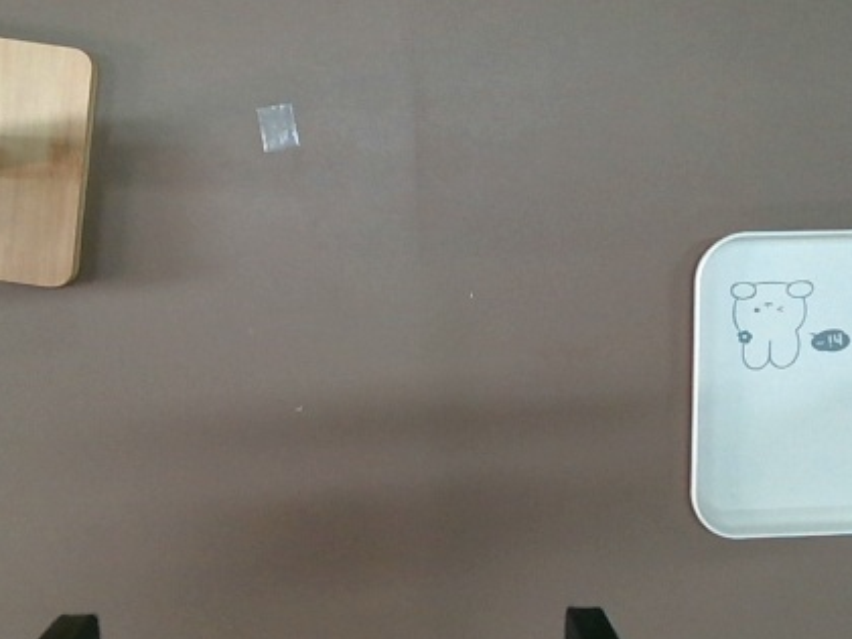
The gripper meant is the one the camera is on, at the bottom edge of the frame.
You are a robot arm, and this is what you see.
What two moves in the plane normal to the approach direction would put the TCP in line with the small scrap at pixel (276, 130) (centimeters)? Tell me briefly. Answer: About 6.6 cm left and 16.5 cm up.
